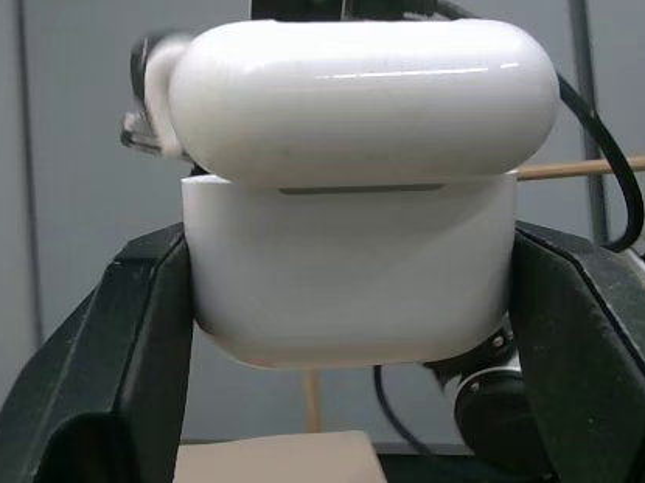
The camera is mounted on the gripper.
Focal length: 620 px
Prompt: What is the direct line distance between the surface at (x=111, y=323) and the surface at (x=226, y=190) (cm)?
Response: 2.6 centimetres.

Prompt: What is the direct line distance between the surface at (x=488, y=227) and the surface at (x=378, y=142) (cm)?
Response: 2.3 centimetres.

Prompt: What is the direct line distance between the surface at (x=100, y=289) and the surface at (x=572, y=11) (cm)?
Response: 122.0 centimetres.

